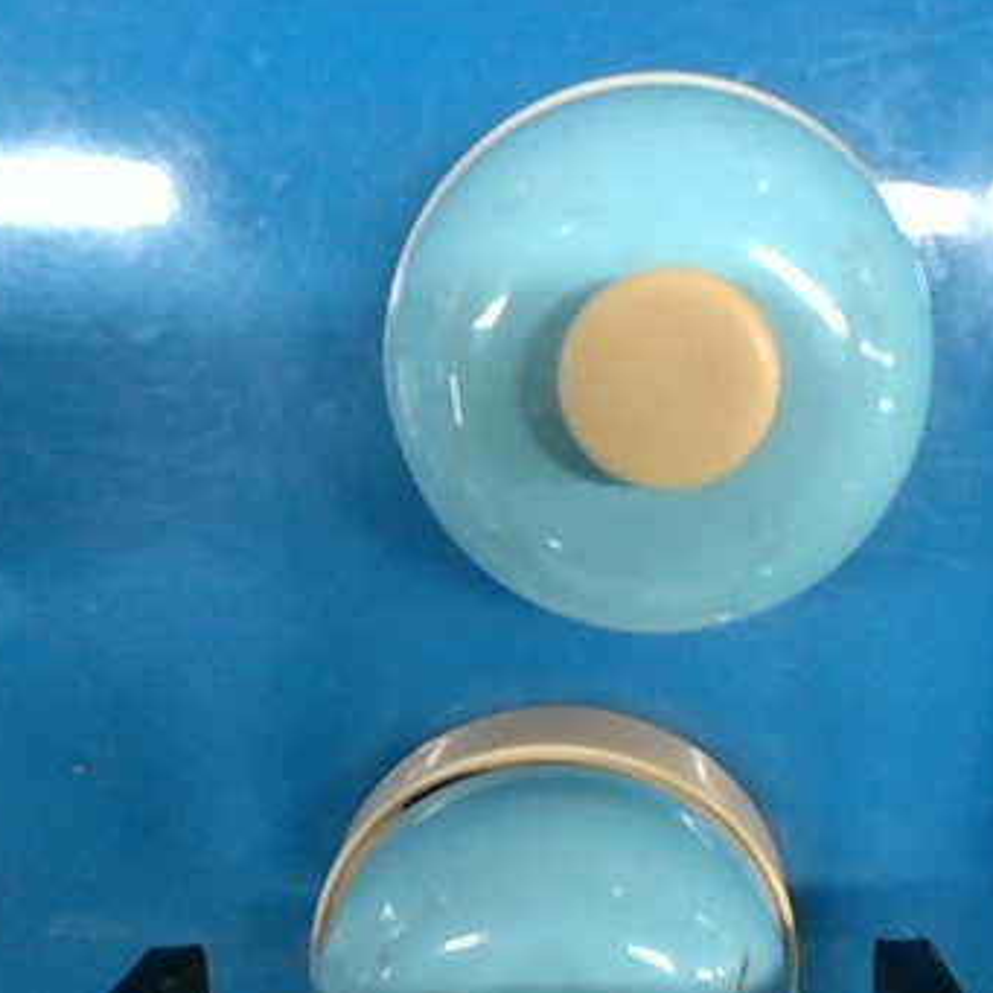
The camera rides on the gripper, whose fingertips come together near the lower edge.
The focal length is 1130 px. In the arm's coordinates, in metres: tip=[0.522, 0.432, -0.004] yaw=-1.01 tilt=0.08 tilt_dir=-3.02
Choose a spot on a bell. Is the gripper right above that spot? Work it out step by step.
Bell: pixel (551, 939)
Going straight down, the gripper lands at: (541, 962)
Error right in the picture ~ 0.005 m
Error up in the picture ~ 0.025 m
Picture right, in the arm's axes = (cos(yaw), sin(yaw)) = (cos(-1.01), sin(-1.01)) = (0.532, -0.847)
Picture up, in the arm's axes = (-sin(yaw), cos(yaw)) = (0.847, 0.532)
Move = error right * picture right + error up * picture up = 0.005 * (0.532, -0.847) + 0.025 * (0.847, 0.532) = (0.024, 0.009) m
Target = tip + move = (0.522, 0.432) + (0.024, 0.009) = (0.546, 0.441) m
Length of the move = sqrt(0.024**2 + 0.009**2) = 0.026 m
Lined up (within 0.02 m)? 0.026 >= 0.02, so no
